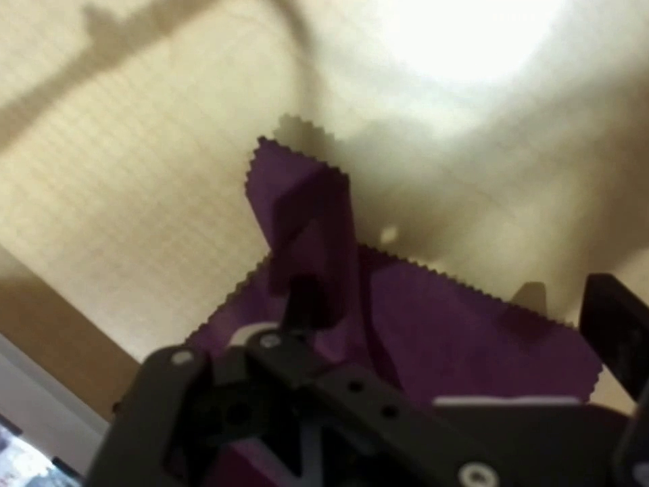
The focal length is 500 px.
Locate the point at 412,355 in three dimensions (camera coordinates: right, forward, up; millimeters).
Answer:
(32, 177, -40)

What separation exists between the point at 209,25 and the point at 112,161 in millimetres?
52

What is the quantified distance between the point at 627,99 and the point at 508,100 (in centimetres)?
4.3

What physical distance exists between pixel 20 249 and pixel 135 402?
0.094 m

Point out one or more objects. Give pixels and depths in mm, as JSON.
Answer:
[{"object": "purple cloth", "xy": [464, 338], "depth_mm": 177}]

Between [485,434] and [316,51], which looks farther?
[316,51]

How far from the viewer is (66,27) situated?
0.153 metres

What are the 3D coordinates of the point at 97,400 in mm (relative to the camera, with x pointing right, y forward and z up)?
(-76, 172, -53)

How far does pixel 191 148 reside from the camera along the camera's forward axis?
161 millimetres

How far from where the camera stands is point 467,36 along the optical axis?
0.160 metres

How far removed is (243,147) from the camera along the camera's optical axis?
0.162 metres

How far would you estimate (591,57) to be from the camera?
16.4cm

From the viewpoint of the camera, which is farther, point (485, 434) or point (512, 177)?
point (512, 177)

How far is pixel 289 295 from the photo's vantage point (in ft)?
0.457

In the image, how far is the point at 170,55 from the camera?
0.156 m

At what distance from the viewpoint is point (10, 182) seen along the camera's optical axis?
6.26 inches

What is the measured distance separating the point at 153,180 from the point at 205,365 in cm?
7.7
